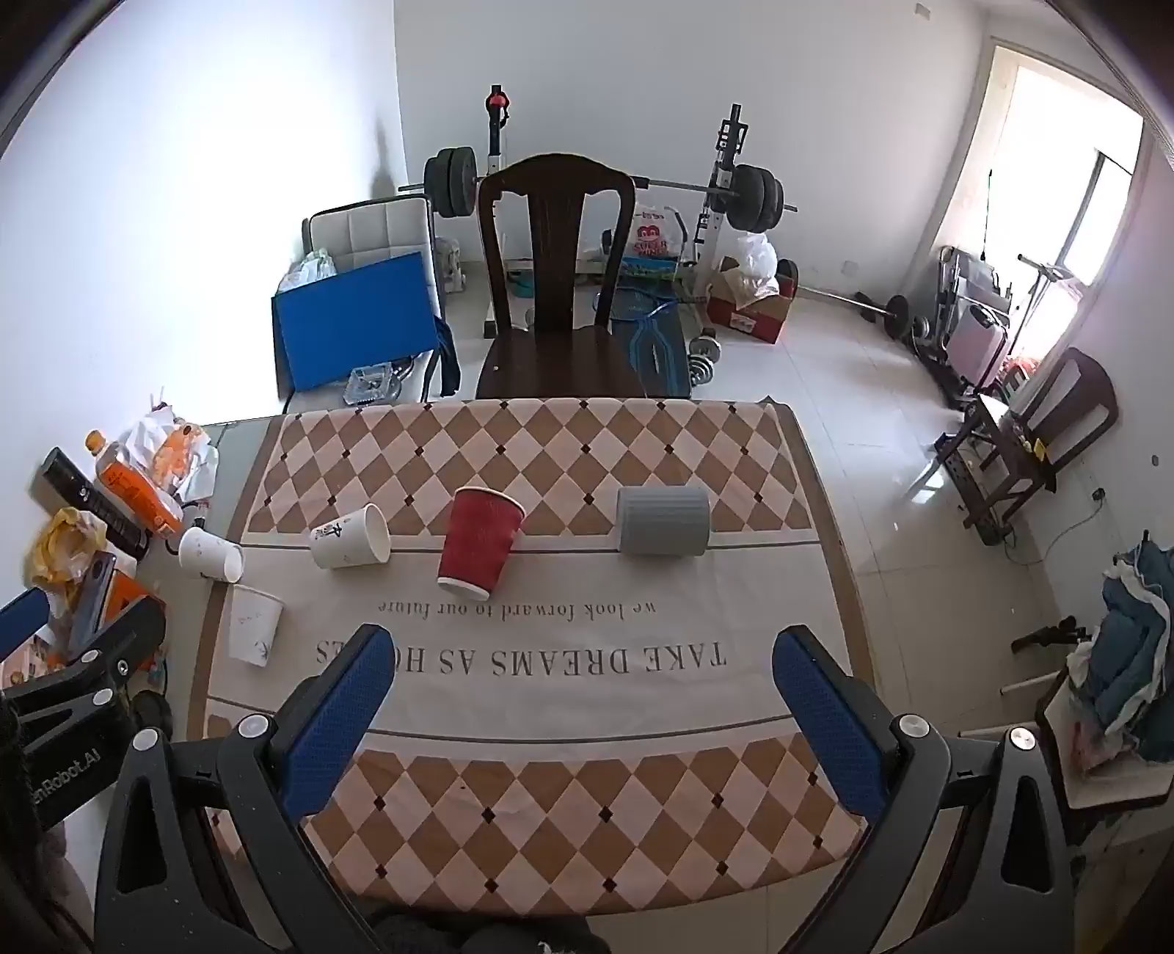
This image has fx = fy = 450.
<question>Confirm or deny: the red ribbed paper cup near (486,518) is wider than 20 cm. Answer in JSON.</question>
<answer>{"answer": false}</answer>
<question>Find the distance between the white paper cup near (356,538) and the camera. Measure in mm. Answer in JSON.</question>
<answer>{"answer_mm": 469}</answer>
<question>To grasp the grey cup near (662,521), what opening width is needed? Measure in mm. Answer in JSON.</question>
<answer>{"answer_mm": 103}</answer>
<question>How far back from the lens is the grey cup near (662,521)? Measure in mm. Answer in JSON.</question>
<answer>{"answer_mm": 490}</answer>
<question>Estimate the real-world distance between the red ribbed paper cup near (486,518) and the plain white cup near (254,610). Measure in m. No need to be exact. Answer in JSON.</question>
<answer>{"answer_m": 0.31}</answer>
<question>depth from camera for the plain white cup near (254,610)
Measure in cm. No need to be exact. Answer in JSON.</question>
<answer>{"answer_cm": 41}</answer>
